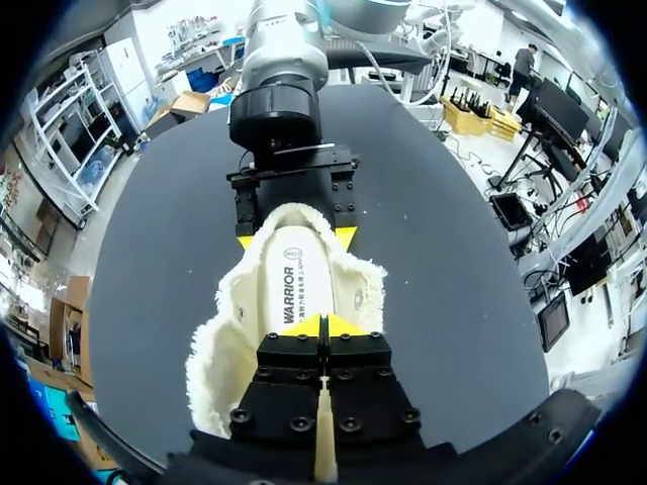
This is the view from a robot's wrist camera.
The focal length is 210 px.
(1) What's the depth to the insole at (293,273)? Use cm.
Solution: 19.1 cm
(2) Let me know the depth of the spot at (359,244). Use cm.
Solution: 22.7 cm
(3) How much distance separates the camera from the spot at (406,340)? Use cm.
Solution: 17.4 cm
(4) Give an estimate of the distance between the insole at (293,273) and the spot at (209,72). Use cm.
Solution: 428.0 cm
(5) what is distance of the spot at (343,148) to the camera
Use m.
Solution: 0.182 m
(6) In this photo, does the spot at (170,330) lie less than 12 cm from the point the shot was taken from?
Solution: nope
